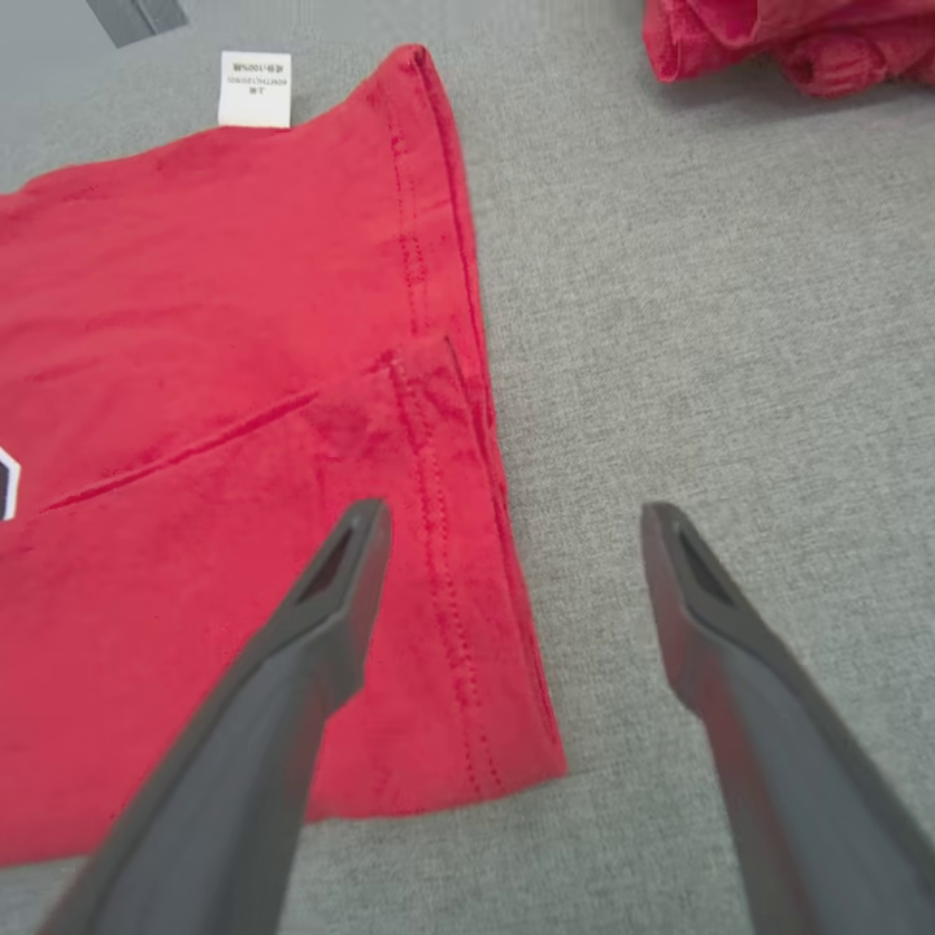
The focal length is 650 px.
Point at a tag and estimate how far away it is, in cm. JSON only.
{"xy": [257, 73], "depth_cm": 23.7}
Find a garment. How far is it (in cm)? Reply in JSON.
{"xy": [159, 361], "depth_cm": 18.8}
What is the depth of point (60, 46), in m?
0.595
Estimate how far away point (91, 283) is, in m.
0.212
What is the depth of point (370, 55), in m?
0.264
